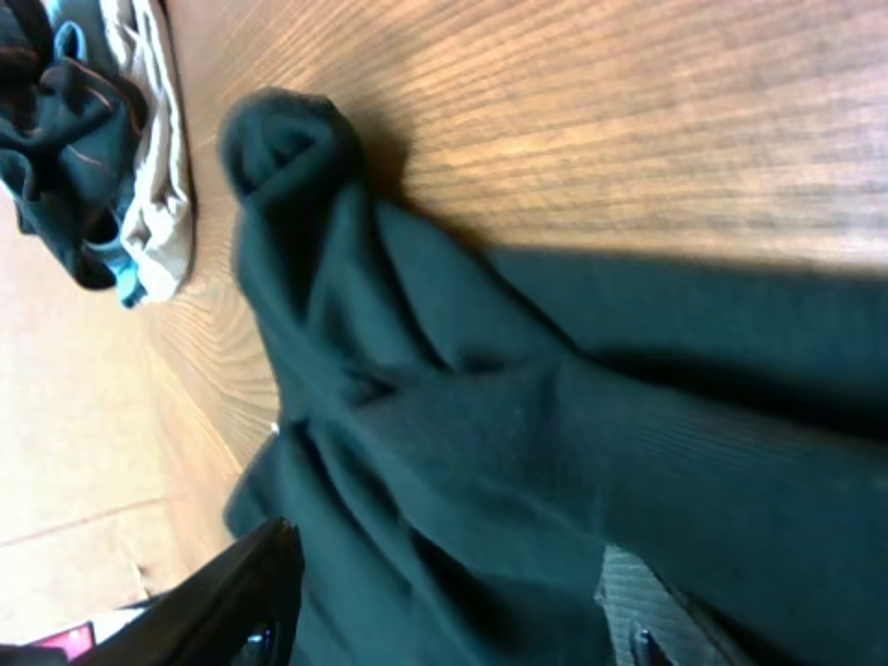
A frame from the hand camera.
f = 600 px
Along the gripper's pointing direction, the dark fabric at (47, 119) lies ahead of the fingertips by 34.7 cm.
In gripper coordinates, the offset from the fingertips to the cloth at (772, 426) is 4.4 cm right, 2.5 cm up and 0.2 cm back.
Measured left/right from the fingertips, the dark fabric at (47, 119) sits 27.3 cm left.
Seen from the wrist camera, the dark fabric at (47, 119) sits off the gripper axis vertically, at 3.5 cm up.
